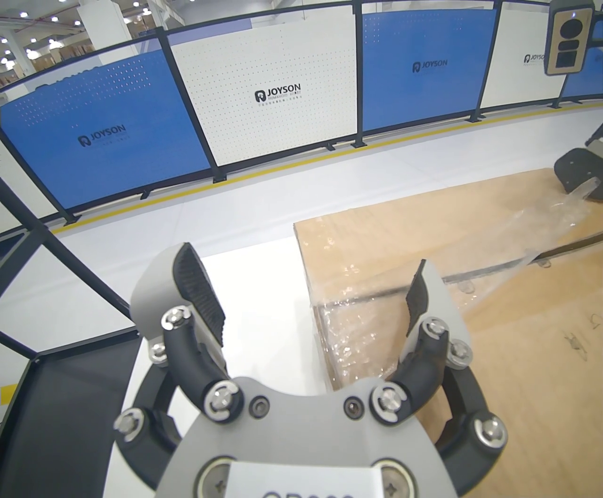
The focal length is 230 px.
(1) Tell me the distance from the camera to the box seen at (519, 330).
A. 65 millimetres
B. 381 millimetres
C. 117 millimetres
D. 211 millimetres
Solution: C
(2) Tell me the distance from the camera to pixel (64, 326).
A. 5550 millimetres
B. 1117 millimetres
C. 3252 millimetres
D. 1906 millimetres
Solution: B
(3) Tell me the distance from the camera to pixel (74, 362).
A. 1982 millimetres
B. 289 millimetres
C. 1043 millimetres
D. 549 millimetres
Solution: D
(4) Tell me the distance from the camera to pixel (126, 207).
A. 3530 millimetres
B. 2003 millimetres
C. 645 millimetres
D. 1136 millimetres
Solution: B
